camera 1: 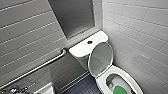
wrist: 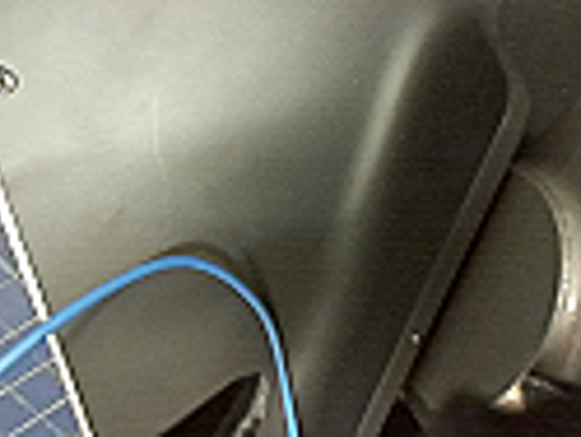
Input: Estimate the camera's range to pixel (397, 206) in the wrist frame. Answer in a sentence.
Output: Pixel (397, 206) in the wrist frame lies at roughly 0.178 m from the camera.
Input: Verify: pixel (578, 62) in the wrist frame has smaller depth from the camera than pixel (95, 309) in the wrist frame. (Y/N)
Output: N.
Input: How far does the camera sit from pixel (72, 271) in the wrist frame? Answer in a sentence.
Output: The camera is separated from pixel (72, 271) in the wrist frame by 0.174 m.
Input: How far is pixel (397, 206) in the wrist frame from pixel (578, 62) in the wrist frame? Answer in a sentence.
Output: Pixel (578, 62) in the wrist frame lies at a distance from pixel (397, 206) in the wrist frame of about 0.149 m.
